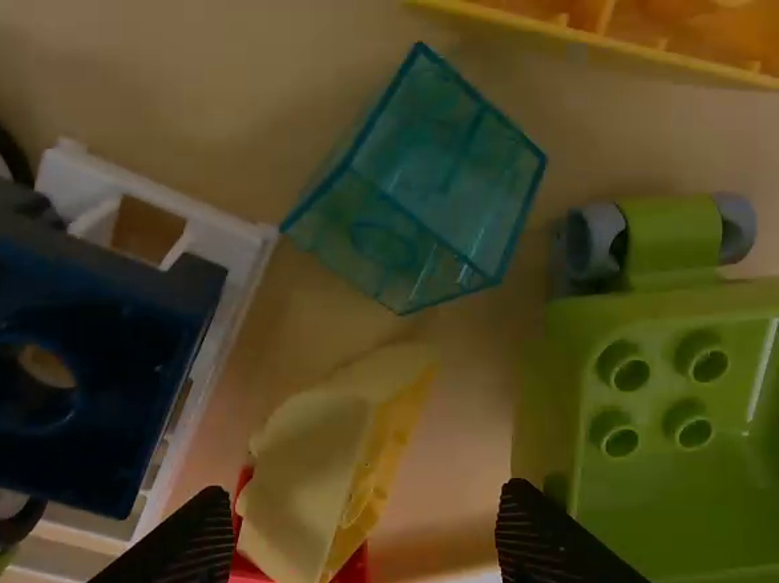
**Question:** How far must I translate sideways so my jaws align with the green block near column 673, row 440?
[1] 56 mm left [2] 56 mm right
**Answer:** 2

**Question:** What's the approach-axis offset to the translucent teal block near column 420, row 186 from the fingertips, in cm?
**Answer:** 1.6 cm.

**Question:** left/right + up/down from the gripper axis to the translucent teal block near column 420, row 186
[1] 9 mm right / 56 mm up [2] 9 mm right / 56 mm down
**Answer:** 1

